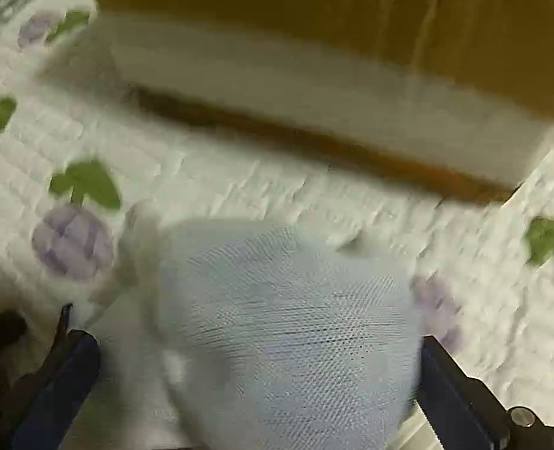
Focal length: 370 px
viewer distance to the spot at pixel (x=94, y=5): 235 mm
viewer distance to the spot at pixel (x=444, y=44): 98 mm
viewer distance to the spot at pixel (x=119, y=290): 150 mm
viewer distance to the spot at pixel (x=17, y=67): 210 mm
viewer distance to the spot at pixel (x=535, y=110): 103 mm
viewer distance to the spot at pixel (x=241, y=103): 156 mm
